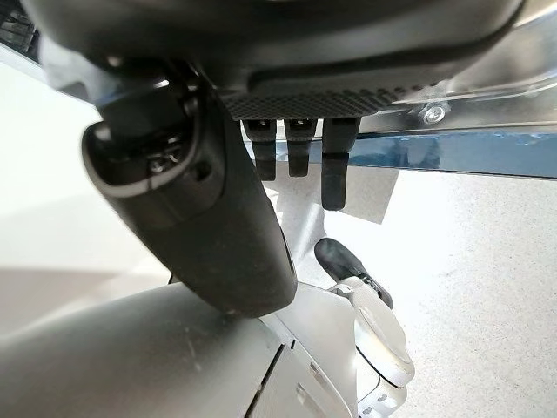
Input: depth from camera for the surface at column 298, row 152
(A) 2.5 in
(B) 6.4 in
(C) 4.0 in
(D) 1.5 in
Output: (B)
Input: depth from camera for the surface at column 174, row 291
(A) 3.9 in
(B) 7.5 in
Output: (A)
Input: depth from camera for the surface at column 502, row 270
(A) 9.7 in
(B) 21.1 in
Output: (B)
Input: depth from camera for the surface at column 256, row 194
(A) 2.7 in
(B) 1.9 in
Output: (A)
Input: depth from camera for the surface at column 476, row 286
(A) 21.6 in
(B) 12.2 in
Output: (A)
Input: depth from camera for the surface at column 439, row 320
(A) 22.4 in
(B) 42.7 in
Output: (A)
